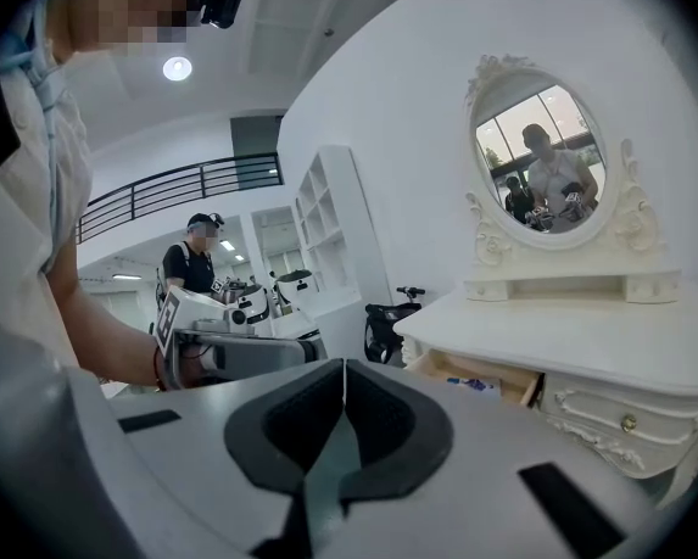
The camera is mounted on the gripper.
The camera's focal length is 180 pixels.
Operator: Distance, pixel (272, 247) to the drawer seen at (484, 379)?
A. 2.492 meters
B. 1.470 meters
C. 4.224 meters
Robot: C
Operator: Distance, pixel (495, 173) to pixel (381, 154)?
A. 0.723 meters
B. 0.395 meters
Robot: A
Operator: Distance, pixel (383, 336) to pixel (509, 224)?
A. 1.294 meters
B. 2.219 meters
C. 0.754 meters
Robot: C
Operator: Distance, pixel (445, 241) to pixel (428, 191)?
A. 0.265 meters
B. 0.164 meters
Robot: A
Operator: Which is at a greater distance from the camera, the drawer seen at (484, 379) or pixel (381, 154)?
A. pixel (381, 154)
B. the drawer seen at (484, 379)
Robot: A
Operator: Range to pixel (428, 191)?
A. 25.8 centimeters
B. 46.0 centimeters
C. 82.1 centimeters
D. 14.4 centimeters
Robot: C
